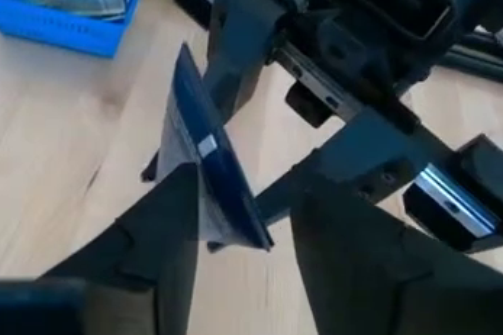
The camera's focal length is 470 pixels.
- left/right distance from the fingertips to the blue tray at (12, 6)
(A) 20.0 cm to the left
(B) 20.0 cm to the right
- (A)
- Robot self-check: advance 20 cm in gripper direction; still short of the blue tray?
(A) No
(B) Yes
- (B)
